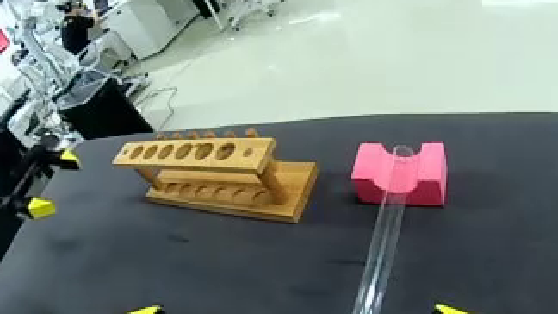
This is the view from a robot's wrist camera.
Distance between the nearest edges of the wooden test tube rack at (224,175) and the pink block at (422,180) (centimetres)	5.8
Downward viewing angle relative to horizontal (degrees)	39
